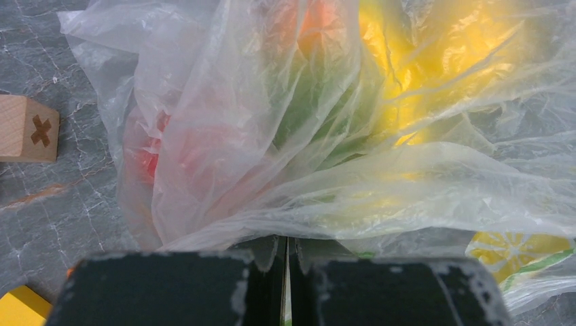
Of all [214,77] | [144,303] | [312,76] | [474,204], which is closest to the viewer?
[144,303]

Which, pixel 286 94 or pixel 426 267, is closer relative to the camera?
pixel 426 267

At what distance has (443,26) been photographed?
0.622 ft

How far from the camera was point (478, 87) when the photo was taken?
0.186m

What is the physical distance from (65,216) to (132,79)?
8.8 centimetres

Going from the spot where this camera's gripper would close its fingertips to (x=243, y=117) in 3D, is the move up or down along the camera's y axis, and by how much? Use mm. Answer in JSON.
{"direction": "up", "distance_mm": 41}

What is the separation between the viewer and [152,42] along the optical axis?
16.3 centimetres

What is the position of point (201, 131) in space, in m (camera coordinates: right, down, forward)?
(-0.042, -0.015, 0.136)

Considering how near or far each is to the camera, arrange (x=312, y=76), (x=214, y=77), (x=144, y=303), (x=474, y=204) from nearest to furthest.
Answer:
(x=144, y=303) → (x=474, y=204) → (x=214, y=77) → (x=312, y=76)

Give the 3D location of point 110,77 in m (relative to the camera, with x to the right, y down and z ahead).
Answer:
(-0.110, -0.052, 0.175)

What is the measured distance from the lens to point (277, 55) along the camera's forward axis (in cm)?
16.7

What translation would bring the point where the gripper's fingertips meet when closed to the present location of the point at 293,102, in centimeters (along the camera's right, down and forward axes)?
(0.3, -5.2, 1.3)

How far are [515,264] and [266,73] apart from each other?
0.187m

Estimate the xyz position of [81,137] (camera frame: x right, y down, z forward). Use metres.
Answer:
(-0.125, -0.016, 0.172)

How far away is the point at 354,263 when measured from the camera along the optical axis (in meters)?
0.033

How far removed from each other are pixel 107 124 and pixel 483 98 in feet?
0.763

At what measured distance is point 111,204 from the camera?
0.564 feet

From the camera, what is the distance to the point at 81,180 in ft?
0.557

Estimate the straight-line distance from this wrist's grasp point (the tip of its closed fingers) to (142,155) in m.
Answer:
0.091

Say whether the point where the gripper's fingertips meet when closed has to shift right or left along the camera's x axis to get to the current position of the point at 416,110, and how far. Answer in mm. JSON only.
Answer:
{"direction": "right", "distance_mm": 77}

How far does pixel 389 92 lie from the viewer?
7.15 inches

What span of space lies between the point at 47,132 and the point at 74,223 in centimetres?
5.2

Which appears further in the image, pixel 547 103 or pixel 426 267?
pixel 547 103

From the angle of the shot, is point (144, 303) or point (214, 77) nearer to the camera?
point (144, 303)

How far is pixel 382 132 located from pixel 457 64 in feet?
0.238

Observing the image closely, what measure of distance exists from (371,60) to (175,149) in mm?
128

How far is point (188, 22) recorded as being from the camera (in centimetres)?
16.4
